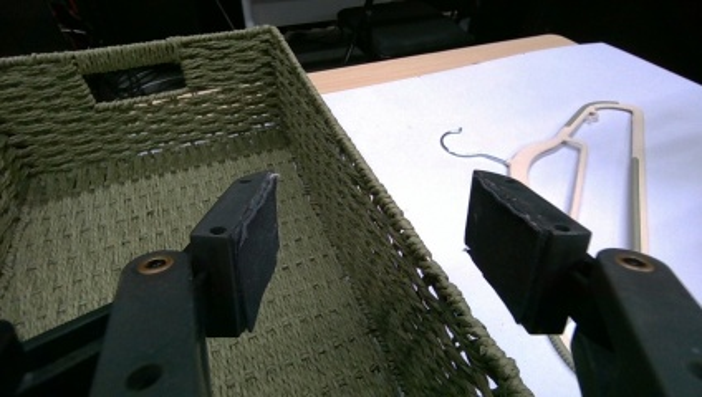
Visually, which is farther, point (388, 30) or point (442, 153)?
point (388, 30)

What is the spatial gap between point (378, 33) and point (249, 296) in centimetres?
111.7

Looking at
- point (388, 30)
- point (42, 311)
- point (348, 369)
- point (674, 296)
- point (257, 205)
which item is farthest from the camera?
point (388, 30)

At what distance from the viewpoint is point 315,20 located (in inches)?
55.60

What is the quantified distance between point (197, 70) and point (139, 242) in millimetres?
166

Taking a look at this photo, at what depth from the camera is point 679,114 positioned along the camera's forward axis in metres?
0.488

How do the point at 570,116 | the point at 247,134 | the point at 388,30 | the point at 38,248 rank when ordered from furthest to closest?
1. the point at 388,30
2. the point at 570,116
3. the point at 247,134
4. the point at 38,248

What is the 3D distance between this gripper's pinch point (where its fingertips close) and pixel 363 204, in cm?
10.5

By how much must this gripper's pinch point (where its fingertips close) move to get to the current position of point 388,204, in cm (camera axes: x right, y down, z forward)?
(1.4, 0.7, 7.5)

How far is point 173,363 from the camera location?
1.98 inches

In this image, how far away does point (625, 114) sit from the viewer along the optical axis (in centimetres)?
48.1

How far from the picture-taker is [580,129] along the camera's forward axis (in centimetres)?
45.1

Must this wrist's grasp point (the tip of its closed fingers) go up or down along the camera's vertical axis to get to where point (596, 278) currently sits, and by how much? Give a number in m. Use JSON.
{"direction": "down", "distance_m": 0.020}

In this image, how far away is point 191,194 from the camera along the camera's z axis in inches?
13.32

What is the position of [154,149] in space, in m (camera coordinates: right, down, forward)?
(-0.205, -0.051, 0.372)

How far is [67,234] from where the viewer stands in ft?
0.991

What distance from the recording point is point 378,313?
237 millimetres

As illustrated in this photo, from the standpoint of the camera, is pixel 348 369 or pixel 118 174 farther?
pixel 118 174

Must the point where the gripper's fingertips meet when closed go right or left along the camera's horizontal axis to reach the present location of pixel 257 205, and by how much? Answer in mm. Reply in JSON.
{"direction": "left", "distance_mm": 28}

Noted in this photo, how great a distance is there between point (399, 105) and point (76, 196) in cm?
36.8

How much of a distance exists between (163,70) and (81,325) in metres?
1.635

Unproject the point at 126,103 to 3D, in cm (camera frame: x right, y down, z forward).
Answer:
(-20.9, -8.9, 33.2)

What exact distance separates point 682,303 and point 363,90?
46.6 centimetres

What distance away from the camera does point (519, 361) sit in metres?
0.248

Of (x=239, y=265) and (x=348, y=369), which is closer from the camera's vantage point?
(x=239, y=265)

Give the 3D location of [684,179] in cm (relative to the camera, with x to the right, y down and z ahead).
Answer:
(36.7, -2.1, 39.3)

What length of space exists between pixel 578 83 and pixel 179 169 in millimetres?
561
